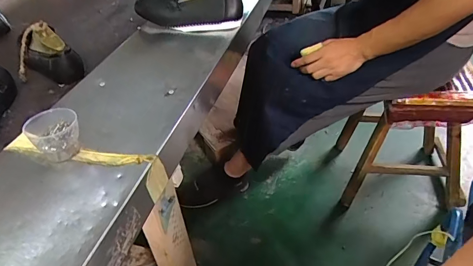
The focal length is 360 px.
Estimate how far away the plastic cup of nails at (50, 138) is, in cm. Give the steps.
Opposite edges: (22, 132), (79, 132)
True size ≈ 7.5 cm
Size in the image = 79 - 22 = 57 px
Depth = focal length * true size / size in the image = 360 * 7.5 / 57 = 47.4 cm
